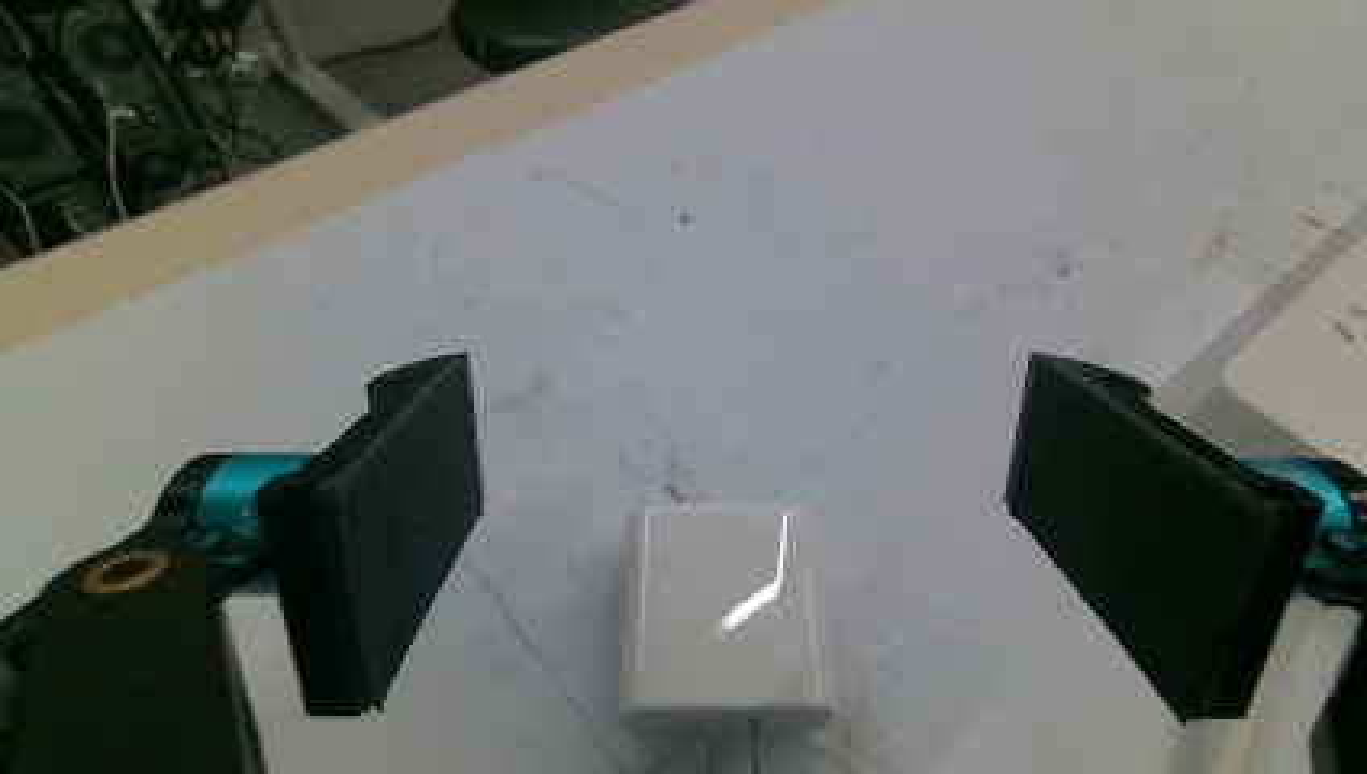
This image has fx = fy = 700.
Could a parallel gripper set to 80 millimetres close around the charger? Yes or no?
yes

